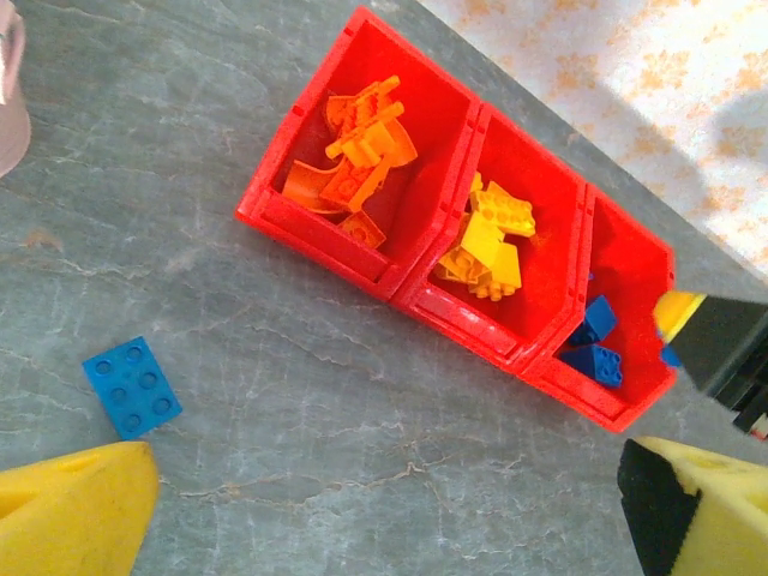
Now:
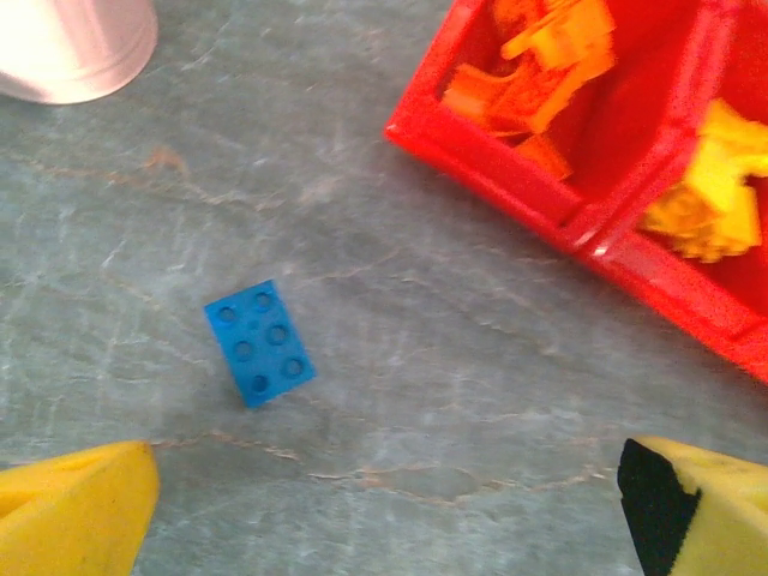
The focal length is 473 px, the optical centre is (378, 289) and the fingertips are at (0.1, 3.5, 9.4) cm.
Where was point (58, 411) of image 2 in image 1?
out of view
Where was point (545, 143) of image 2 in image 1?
[364, 218]
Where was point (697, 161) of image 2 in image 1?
[468, 230]
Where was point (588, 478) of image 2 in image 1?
[411, 472]
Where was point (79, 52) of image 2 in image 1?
out of view
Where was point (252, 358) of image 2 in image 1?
[126, 401]
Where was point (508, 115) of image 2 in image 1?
[332, 199]
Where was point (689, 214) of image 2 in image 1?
[470, 267]
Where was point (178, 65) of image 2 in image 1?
[52, 159]
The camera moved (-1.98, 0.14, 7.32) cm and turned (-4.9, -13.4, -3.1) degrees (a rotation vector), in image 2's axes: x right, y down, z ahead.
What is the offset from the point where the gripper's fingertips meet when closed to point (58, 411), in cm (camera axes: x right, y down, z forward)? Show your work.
Match in image 1: out of view, so can't triangulate
Depth ~ 19.2 cm
Right of the camera = (x - centre x) * depth / focal length = (58 - 378) * 19.2 / 473 = -13.0 cm
Down from the camera = (y - centre y) * depth / focal length = (411 - 289) * 19.2 / 473 = 5.0 cm
Offset = (right, down, depth) - fingertips = (-13.0, 5.0, 19.2) - (0.1, 3.5, 9.4) = (-13.1, 1.5, 9.8) cm
If I closed now, would that point be between the fingertips? no
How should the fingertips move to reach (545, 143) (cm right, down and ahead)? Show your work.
Match in image 1: (364, 218)
Lens distortion: small
With the camera's turn undone = (364, 218) rotated by (4.9, 13.4, 3.1) degrees = (482, 176)
Disparity in x = 482 - 545 = -63 px
Pixels from centre = 482 - 378 = 104 px
Depth = (focal length * move right - pixels from centre * move ahead) / disparity = (473 * (-1.98) - 104 * 7.32) / (-63) = (-936.54 - 761.28) / (-63) = -1697.82 / (-63) = 26.9 cm
Right of the camera = (x - centre x) * depth / focal length = (545 - 378) * 26.9 / 473 = 9.5 cm
Down from the camera = (y - centre y) * depth / focal length = (143 - 289) * 26.9 / 473 = -8.3 cm
Offset = (right, down, depth) - fingertips = (9.5, -8.3, 26.9) - (0.1, 3.5, 9.4) = (9.4, -11.8, 17.5) cm
If I closed now, would that point be between the fingertips? no
